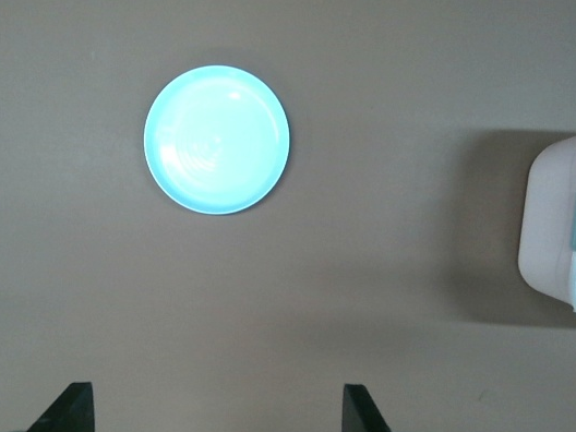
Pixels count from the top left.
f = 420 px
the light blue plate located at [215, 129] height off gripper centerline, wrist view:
up by 181 mm
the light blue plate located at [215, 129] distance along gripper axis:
400 mm
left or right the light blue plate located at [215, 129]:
left
